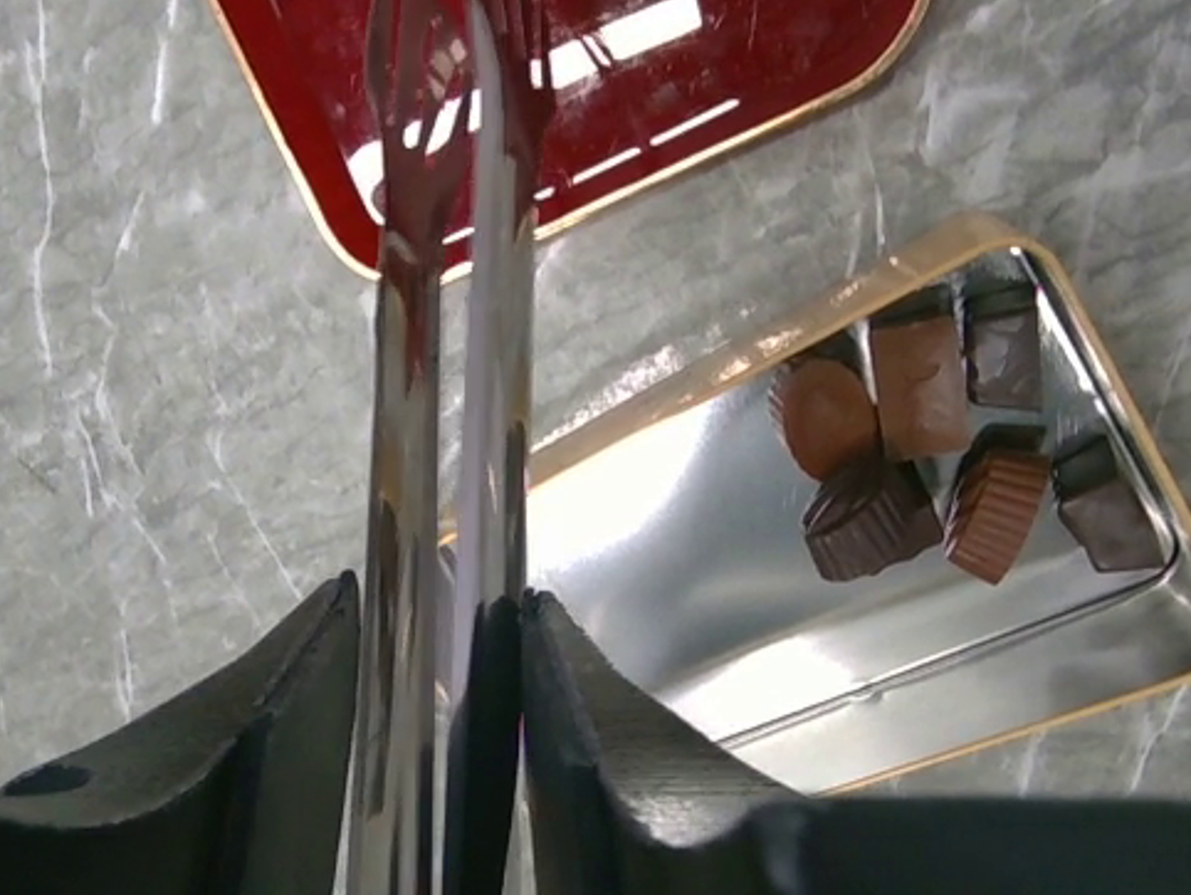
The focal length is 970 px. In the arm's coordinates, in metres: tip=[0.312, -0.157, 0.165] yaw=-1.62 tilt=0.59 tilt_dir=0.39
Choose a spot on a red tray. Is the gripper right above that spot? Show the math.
Red tray: at (757, 16)
Spot straight below the gripper: (608, 378)
Gap right in the image ≈ 0.034 m
Gap up in the image ≈ 0.098 m
Image right, in the arm's axes = (cos(yaw), sin(yaw)) = (cos(-1.62), sin(-1.62)) = (-0.049, -0.999)
Image up, in the arm's axes = (-sin(yaw), cos(yaw)) = (0.999, -0.049)
Move = gap right * image right + gap up * image up = 0.034 * (-0.049, -0.999) + 0.098 * (0.999, -0.049) = (0.096, -0.039) m
New position = tip + move = (0.312, -0.157) + (0.096, -0.039) = (0.408, -0.196) m
Distance to move = sqrt(0.096^2 + (-0.039)^2) = 0.104 m
Lined up (within 0.02 m)? 0.104 >= 0.02, so no
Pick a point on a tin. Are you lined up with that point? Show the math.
Tin: at (683, 634)
Spot straight below the gripper: (608, 378)
Gap right in the image ≈ 0.029 m
Gap up in the image ≈ -0.082 m
Image right, in the arm's axes = (cos(yaw), sin(yaw)) = (cos(-1.62), sin(-1.62)) = (-0.049, -0.999)
Image up, in the arm's axes = (-sin(yaw), cos(yaw)) = (0.999, -0.049)
Move = gap right * image right + gap up * image up = 0.029 * (-0.049, -0.999) + (-0.082) * (0.999, -0.049) = (-0.083, -0.025) m
New position = tip + move = (0.312, -0.157) + (-0.083, -0.025) = (0.229, -0.182) m
Distance to move = sqrt((-0.083)^2 + (-0.025)^2) = 0.087 m
Lined up (within 0.02 m)? 0.087 >= 0.02, so no
